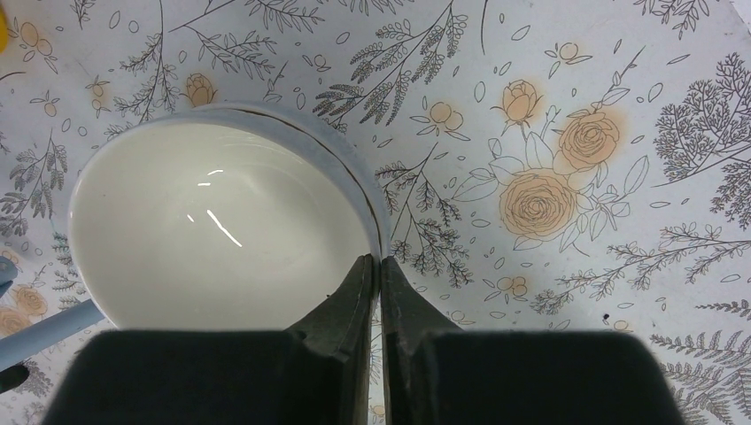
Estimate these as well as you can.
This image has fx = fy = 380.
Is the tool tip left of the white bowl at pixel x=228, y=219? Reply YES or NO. NO
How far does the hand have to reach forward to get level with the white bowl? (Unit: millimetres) I'd say 35 millimetres.
